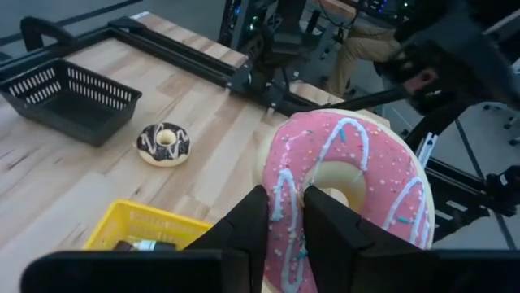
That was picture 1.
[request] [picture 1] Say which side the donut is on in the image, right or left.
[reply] Left.
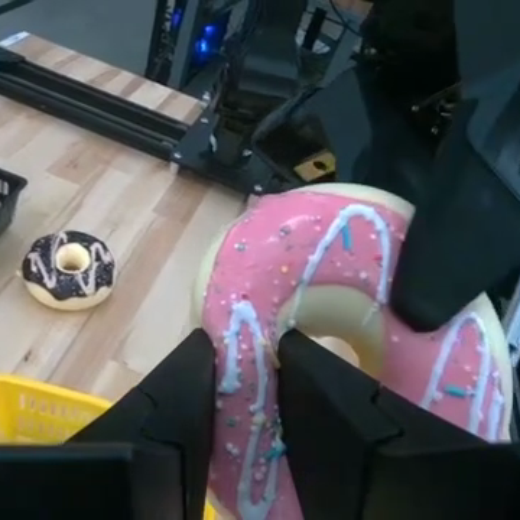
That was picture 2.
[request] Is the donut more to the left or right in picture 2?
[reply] Left.
